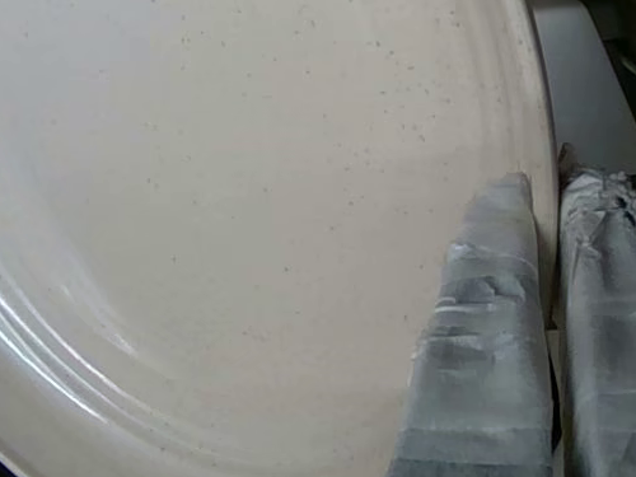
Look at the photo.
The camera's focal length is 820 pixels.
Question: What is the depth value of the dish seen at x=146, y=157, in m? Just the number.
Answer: 0.204

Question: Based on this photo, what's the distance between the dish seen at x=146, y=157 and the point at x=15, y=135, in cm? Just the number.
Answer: 3.6

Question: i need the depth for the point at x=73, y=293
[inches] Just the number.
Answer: 8.8

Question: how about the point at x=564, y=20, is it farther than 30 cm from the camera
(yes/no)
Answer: yes

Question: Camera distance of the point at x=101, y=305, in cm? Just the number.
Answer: 22.3

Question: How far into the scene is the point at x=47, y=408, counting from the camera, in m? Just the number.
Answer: 0.224

